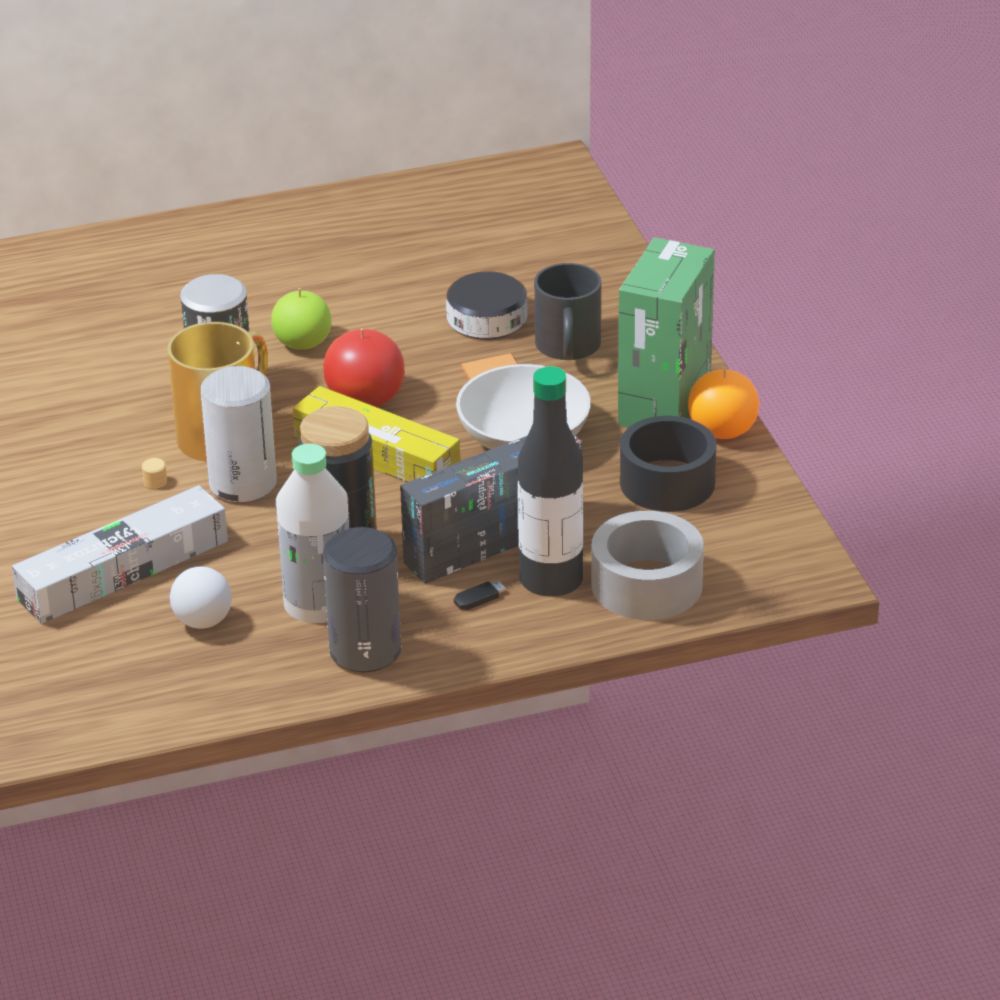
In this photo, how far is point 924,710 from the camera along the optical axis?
4080 mm

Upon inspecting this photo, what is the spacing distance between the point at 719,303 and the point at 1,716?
226.3 centimetres

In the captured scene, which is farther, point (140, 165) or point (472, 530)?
point (140, 165)

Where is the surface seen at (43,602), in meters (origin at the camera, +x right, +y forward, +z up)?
(-0.423, 2.887, -0.095)

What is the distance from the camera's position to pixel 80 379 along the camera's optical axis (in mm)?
3217

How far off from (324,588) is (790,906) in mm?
1136

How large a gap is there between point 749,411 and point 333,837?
1.071 meters

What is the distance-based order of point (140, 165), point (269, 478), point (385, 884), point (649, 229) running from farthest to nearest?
point (649, 229) → point (385, 884) → point (140, 165) → point (269, 478)

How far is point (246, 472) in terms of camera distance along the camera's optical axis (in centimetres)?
301.7

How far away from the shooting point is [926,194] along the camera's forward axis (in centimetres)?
510.4

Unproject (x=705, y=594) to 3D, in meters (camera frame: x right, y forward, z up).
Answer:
(0.192, 2.918, -0.088)

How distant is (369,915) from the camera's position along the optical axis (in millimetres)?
3795

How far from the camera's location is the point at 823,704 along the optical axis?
409.3cm

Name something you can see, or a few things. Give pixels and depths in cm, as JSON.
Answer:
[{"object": "plug", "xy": [478, 595], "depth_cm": 291.0}, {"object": "ball", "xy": [200, 597], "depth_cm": 285.3}]

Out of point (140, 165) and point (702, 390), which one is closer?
point (702, 390)

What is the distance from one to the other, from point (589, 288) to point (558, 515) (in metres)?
0.449

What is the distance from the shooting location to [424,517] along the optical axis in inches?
113.80

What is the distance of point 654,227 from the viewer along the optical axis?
16.524 ft
